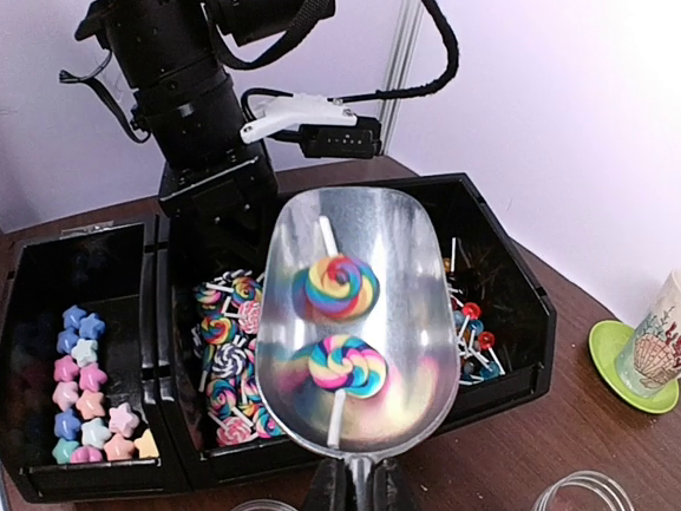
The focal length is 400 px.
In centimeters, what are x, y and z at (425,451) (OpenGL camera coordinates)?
(6.8, -16.0, -29.4)

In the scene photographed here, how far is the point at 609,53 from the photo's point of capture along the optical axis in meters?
0.42

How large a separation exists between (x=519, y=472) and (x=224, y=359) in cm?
25.9

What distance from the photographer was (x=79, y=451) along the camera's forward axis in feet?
0.66

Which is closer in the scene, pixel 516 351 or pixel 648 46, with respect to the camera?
pixel 516 351

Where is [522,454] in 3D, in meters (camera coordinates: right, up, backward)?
(0.160, -0.177, -0.299)

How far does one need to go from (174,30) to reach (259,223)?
0.14m

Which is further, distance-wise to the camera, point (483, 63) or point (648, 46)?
point (483, 63)

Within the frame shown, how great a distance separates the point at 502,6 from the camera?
1.742 ft

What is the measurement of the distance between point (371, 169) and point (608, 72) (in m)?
0.44

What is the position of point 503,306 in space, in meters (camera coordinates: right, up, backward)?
(0.121, -0.038, -0.279)

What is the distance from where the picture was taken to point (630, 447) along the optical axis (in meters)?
0.31

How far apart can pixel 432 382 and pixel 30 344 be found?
0.28 metres

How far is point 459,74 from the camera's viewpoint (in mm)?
639

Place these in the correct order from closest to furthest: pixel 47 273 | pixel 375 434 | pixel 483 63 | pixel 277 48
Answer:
pixel 375 434 → pixel 277 48 → pixel 47 273 → pixel 483 63

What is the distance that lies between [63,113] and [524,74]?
670 mm

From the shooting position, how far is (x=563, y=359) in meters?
0.40

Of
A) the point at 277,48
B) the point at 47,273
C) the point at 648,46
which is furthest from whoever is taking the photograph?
the point at 648,46

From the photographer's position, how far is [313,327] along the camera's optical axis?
127 millimetres

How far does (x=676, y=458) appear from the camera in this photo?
295mm

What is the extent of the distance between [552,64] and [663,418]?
0.52 meters

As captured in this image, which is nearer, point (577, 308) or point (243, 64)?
point (243, 64)

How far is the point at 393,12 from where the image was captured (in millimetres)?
662
